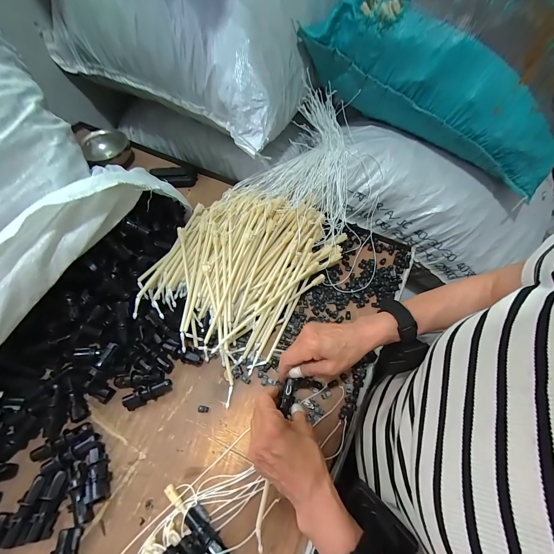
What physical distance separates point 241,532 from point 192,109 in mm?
670

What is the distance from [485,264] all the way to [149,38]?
797 millimetres

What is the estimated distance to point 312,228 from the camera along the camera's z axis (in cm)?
49.7

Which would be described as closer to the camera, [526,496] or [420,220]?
[526,496]

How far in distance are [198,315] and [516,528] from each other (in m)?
0.401

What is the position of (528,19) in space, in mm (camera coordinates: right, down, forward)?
(379, -385, 395)

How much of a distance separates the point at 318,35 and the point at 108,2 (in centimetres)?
36.7

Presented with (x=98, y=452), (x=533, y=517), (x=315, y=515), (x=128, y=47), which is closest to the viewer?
(x=533, y=517)

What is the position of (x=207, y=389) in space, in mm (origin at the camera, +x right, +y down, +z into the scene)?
(-105, 172, 404)

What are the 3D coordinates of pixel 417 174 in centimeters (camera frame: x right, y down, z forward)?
(28.0, -20.2, 52.4)

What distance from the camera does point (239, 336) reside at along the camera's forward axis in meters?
0.437

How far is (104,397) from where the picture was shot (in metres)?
0.390

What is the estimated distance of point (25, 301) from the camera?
0.352 meters

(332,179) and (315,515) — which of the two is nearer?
(315,515)

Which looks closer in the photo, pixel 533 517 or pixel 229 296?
pixel 533 517

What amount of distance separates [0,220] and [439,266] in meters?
0.778

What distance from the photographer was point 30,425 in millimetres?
363

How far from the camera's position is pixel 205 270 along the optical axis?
44.2 centimetres

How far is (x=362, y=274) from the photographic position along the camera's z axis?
0.500 meters

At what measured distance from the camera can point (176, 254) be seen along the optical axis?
45.5 centimetres

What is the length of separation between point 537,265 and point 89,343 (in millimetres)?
608

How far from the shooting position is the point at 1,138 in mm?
363

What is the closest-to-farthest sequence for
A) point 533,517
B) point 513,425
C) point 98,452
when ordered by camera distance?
point 533,517 < point 513,425 < point 98,452
